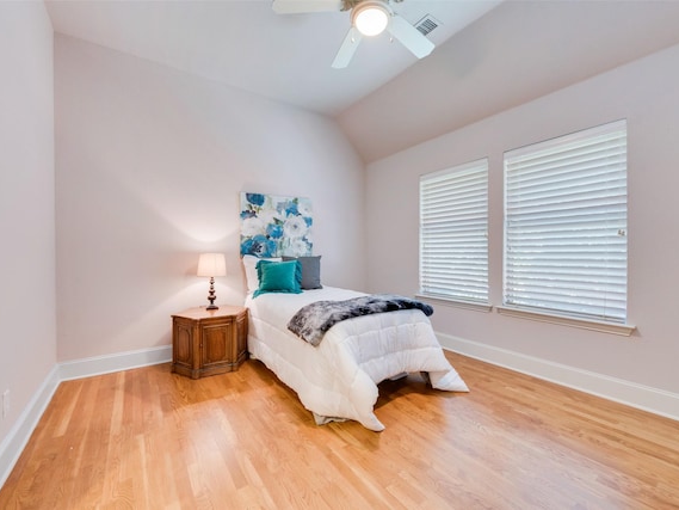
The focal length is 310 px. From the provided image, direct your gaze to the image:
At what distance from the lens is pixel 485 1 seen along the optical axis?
90.9 inches

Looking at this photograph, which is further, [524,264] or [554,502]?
[524,264]

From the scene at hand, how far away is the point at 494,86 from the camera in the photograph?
112 inches

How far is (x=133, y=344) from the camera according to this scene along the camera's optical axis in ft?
10.2

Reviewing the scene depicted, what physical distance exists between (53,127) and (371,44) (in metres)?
2.84

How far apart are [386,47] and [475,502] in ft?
11.0

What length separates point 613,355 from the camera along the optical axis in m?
2.29

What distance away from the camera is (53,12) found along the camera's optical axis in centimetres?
256

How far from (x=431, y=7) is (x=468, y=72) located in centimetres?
74

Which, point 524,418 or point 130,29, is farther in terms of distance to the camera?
point 130,29

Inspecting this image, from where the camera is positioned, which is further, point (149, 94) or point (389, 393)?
point (149, 94)

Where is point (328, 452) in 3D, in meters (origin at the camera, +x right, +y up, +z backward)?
(-0.06, -1.10, -1.76)

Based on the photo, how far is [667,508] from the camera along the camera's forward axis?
1.32m

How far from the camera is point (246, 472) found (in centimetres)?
161

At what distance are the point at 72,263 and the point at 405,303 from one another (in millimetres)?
2912

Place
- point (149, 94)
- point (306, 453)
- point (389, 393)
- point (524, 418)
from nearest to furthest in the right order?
point (306, 453) → point (524, 418) → point (389, 393) → point (149, 94)

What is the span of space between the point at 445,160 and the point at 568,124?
49.0 inches

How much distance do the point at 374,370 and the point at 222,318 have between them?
151cm

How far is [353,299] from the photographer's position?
261cm

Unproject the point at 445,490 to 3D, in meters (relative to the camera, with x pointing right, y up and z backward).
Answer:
(0.50, -1.10, -1.46)

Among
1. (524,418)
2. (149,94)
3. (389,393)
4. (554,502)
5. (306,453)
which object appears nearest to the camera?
(554,502)

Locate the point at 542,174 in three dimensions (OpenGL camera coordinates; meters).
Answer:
(1.81, 0.71, -2.73)

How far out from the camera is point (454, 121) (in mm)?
3356
